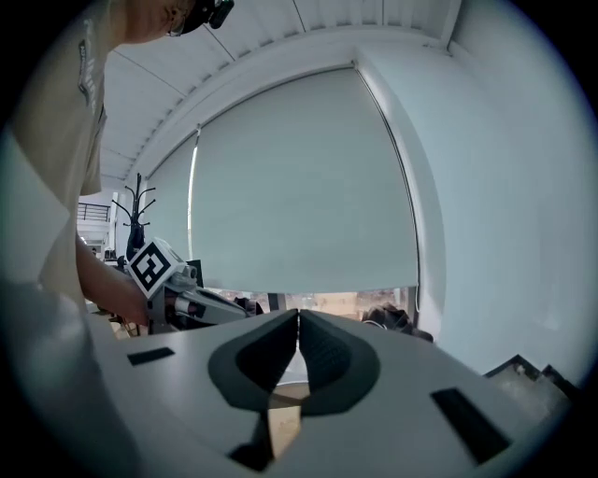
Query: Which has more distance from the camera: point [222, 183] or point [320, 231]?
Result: point [222, 183]
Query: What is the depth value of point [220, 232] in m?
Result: 0.997 m
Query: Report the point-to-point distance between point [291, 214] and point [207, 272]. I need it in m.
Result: 0.862 m
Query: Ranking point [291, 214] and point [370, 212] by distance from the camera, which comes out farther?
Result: point [291, 214]
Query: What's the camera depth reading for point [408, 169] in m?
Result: 0.623 m
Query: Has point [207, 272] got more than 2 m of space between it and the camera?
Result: no
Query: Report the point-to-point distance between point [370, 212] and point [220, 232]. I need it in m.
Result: 1.040 m
